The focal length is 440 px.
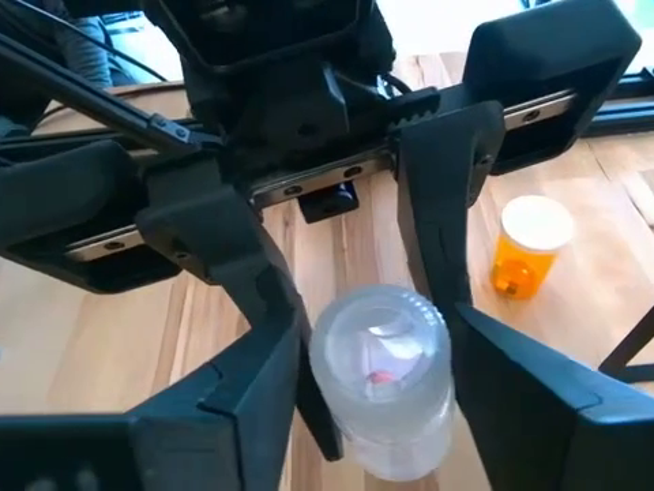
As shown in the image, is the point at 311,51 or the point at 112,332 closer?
the point at 311,51

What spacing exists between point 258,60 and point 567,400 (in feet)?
0.346

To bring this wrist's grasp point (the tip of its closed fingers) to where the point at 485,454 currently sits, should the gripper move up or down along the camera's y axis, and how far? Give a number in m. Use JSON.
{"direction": "down", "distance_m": 0.022}

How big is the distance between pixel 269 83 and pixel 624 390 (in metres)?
0.106

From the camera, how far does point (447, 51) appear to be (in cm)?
54.6

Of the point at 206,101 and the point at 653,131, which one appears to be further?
the point at 653,131

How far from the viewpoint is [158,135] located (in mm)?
403

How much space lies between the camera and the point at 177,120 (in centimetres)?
46.2

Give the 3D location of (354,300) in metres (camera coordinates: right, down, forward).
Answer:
(0.007, 0.015, 0.117)

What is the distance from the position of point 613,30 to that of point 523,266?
19.7 centimetres

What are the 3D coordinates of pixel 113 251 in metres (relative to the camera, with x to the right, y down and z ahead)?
(-0.065, 0.002, 0.136)

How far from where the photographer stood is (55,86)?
362 mm

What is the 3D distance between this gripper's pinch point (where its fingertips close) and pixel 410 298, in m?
0.012

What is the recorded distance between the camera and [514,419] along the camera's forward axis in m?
0.074

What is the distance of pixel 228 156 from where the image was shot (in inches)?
5.11

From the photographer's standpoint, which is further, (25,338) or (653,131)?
(653,131)

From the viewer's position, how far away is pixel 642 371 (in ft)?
0.919

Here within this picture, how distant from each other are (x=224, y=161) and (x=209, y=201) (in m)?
0.015

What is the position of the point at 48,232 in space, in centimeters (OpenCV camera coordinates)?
(-7.3, -0.3, 11.8)

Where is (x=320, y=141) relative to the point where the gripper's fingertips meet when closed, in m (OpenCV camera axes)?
(-0.015, -0.050, 0.022)

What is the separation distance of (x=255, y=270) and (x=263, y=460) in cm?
6.6

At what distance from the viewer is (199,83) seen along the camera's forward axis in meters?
0.123

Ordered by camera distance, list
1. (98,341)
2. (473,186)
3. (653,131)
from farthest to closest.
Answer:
(653,131) > (98,341) > (473,186)

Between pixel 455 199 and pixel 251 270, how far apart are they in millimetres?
65

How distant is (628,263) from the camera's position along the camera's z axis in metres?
0.331

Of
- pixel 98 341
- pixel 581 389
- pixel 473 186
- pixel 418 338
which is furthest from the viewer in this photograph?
pixel 98 341

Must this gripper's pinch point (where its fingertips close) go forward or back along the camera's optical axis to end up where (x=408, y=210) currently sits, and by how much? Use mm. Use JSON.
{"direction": "forward", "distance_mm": 30}
